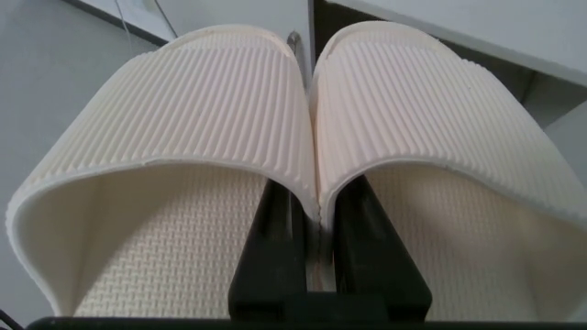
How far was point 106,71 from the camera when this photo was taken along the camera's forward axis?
4.527 ft

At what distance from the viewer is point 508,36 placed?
285mm

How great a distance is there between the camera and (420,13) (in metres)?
0.309

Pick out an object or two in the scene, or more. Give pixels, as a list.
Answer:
- slippers (229,119)

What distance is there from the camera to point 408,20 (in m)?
0.308
